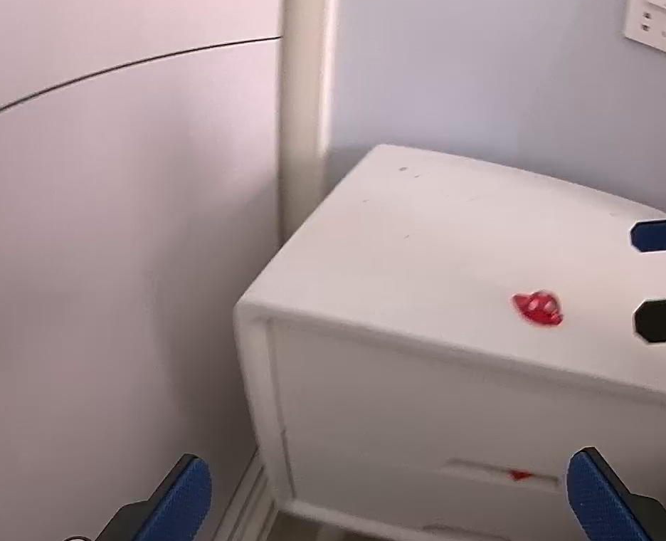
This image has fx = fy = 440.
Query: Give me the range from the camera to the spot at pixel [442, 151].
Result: 504 mm
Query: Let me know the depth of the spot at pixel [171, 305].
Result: 375 mm
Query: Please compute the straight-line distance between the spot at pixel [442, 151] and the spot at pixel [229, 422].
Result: 419 mm
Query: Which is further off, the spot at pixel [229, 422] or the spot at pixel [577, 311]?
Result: the spot at pixel [229, 422]
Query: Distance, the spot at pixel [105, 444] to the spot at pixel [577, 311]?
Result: 365 mm
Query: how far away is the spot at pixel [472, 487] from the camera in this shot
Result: 291 mm
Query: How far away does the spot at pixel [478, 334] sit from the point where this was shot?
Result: 234 mm
